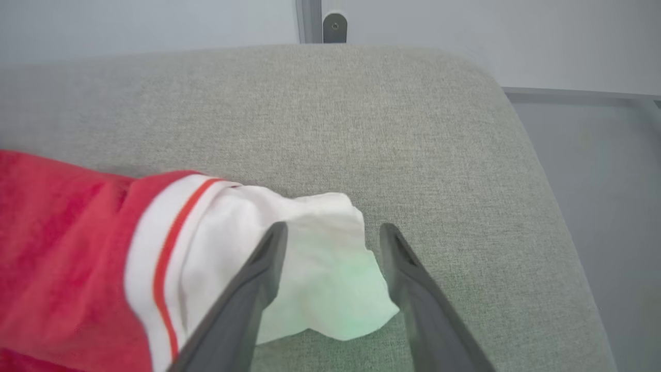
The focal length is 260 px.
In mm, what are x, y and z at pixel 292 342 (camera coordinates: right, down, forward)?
(-24, 102, 163)

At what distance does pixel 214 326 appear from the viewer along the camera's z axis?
0.217ft

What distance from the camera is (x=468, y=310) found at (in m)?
0.183

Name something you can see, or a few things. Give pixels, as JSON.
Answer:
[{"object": "garment", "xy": [216, 243]}]

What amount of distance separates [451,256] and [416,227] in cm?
3.5

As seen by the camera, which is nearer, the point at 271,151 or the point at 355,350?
the point at 355,350

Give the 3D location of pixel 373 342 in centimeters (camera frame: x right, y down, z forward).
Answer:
(2.9, 10.4, 16.6)

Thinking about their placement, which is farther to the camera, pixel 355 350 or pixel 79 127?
pixel 79 127

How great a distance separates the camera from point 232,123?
0.232 metres

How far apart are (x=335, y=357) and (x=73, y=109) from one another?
0.330 metres

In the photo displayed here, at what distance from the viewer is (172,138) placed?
0.756 feet

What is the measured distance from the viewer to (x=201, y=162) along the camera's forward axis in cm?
21.7

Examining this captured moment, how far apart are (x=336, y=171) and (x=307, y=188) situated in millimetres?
29

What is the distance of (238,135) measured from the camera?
23.0 centimetres

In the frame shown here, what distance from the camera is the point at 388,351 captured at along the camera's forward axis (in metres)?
0.165

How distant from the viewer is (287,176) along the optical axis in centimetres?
22.0

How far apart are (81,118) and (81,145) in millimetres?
37
